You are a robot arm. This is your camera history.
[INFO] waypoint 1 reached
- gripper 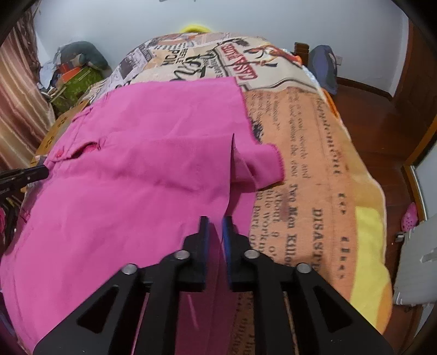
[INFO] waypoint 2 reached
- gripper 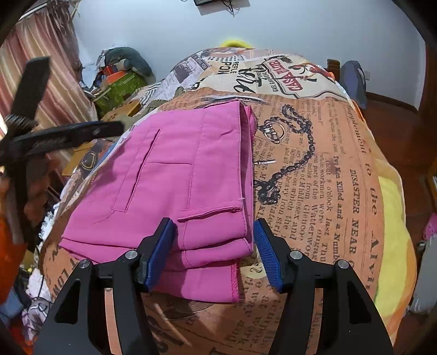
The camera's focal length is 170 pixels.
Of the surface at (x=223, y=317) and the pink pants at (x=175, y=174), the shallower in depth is the surface at (x=223, y=317).
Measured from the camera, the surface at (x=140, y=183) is 15 cm away.
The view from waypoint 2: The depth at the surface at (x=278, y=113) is 27 cm.
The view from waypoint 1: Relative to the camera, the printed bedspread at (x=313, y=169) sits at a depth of 15 cm.
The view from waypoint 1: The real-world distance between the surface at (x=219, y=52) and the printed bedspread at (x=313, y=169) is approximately 40 cm.
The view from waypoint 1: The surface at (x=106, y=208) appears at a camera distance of 12 cm.
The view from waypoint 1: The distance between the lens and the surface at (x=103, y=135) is 16 cm.
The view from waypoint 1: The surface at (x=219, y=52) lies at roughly 35 cm from the camera.
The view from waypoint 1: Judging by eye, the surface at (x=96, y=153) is 15 cm from the camera.
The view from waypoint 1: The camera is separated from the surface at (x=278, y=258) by 11 cm.
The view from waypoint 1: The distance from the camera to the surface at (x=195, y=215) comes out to 12 cm.
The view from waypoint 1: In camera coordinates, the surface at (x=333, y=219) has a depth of 12 cm.
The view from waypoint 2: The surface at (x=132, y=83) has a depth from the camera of 134 cm.
